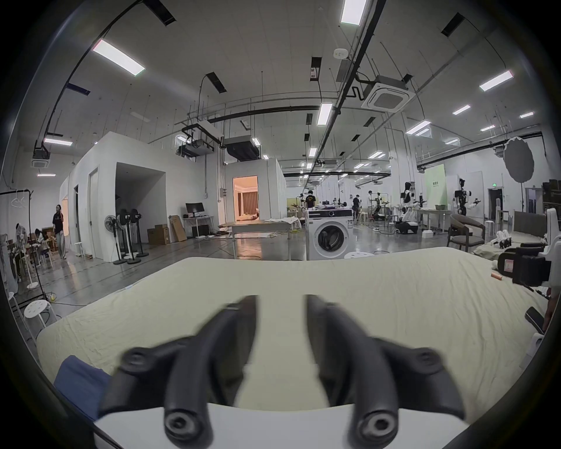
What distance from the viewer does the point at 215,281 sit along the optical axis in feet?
2.321

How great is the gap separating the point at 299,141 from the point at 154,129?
24.445ft

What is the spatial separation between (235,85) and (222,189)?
423.9 centimetres

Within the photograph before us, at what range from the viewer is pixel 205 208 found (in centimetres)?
640.9

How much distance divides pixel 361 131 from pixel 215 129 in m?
7.523

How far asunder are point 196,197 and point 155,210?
6.311ft

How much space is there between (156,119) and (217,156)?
3613 mm

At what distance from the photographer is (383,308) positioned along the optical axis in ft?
1.355

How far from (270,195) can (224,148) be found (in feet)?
9.194

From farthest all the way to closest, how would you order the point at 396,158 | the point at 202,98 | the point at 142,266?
the point at 396,158, the point at 202,98, the point at 142,266

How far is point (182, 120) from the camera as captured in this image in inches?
210.97

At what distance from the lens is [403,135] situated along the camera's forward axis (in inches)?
212.47

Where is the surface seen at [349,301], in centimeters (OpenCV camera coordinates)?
(23.4, 25.9, 49.4)

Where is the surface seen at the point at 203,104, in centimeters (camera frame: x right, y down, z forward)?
(-306.4, -477.1, 498.1)

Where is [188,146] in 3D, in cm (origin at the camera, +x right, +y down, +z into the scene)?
(-346.6, -293.2, 511.0)

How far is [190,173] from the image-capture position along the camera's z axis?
5.760m

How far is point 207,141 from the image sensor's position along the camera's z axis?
6.022 metres

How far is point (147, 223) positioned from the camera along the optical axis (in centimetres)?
457.3

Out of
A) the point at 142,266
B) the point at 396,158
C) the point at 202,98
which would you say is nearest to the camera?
the point at 142,266

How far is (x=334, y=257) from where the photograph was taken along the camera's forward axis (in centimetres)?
207.4

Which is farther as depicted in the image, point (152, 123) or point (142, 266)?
point (152, 123)

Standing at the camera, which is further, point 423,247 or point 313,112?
point 313,112

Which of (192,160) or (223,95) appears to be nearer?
(223,95)
